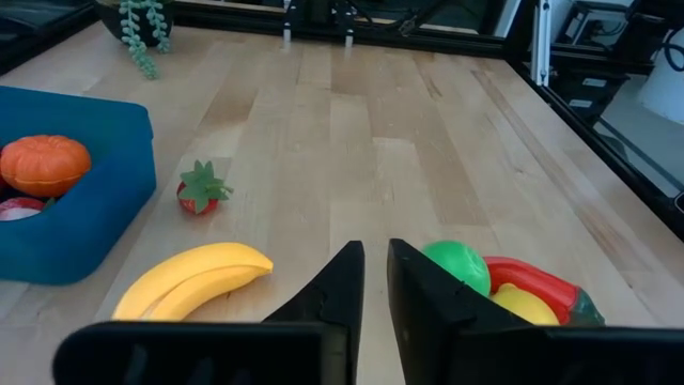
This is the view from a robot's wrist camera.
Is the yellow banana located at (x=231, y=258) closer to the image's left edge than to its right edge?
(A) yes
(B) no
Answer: A
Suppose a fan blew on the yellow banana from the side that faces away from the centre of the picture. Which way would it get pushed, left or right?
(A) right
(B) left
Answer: A
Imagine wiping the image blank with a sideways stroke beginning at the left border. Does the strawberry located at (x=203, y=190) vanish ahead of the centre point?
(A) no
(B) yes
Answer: B
